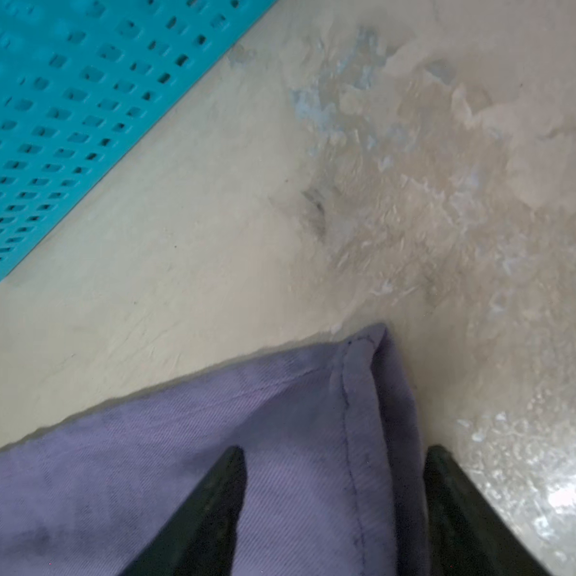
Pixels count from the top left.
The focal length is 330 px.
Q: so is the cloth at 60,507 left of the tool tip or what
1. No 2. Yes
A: 2
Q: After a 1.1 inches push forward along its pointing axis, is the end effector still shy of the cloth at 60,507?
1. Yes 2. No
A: 1
